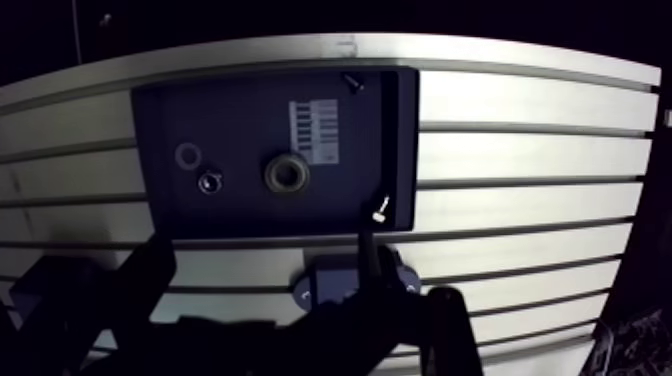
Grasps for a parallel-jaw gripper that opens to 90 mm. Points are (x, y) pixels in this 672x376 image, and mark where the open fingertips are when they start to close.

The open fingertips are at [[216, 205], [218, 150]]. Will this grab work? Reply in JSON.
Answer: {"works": true}

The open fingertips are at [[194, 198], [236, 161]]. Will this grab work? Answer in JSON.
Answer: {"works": true}

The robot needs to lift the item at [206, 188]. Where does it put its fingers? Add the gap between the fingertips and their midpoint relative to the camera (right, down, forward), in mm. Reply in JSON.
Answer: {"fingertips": [[191, 161], [232, 193]], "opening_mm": 42, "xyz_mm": [-96, -17, 297]}

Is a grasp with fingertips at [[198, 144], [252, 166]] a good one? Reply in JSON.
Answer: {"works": false, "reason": "misses"}

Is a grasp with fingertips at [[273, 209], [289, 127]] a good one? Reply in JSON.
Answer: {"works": true}

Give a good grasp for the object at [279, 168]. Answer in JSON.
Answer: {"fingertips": [[254, 163], [322, 180]]}

